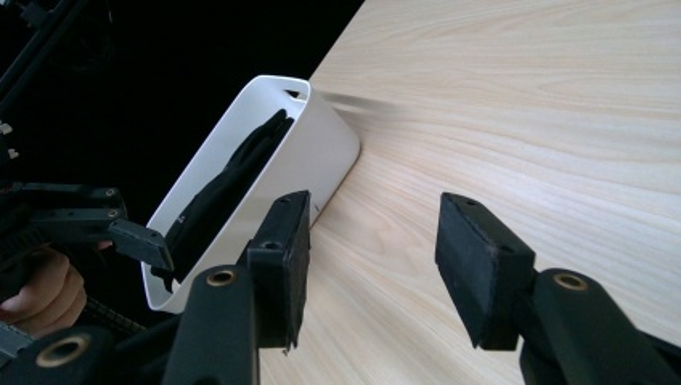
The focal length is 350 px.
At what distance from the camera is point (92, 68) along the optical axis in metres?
0.845

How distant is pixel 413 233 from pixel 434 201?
0.033 metres

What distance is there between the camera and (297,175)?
0.348 metres

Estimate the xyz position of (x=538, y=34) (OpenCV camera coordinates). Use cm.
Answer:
(17.9, -14.3, 31.2)

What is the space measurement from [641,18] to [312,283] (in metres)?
0.344

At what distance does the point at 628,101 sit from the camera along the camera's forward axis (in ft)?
0.761

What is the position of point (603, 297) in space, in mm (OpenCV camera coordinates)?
(48, 19, 63)

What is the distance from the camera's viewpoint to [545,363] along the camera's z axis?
6.4 cm

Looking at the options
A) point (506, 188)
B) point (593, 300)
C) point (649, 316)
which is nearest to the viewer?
point (593, 300)

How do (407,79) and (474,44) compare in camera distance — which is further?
(407,79)

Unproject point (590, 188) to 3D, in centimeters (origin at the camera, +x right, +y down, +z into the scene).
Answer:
(16.0, -0.3, 22.2)

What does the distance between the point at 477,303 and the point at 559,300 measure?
1.9cm

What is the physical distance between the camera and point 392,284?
285mm

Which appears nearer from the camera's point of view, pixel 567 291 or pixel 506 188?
pixel 567 291

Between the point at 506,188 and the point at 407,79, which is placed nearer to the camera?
the point at 506,188

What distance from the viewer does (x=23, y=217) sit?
0.666 feet

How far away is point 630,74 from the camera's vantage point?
0.789 ft

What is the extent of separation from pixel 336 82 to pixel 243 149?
21.5cm

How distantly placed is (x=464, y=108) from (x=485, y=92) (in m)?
0.023

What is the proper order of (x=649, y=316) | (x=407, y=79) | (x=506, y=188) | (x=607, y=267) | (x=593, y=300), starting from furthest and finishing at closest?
1. (x=407, y=79)
2. (x=506, y=188)
3. (x=607, y=267)
4. (x=649, y=316)
5. (x=593, y=300)

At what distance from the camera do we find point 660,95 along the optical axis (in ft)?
0.726

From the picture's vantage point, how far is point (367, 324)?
0.283 meters

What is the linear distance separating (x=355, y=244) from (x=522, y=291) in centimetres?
26.6
